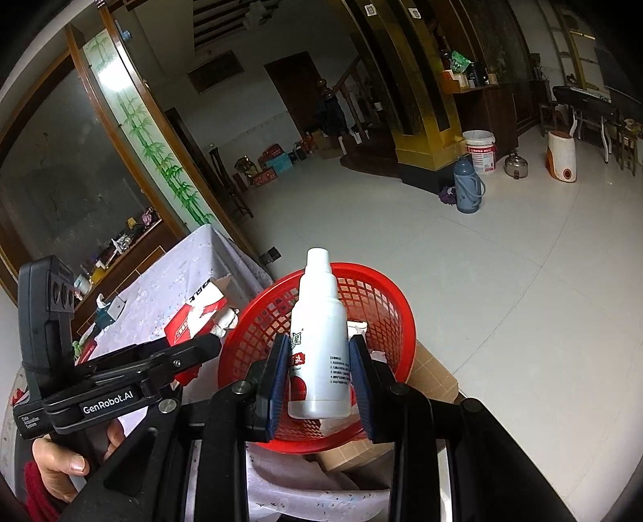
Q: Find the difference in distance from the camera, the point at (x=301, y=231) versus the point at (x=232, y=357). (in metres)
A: 1.83 metres
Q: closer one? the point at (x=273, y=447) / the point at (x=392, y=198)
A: the point at (x=273, y=447)
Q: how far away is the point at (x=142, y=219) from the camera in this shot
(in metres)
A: 1.07 metres
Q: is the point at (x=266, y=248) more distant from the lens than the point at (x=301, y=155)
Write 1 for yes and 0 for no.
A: 0
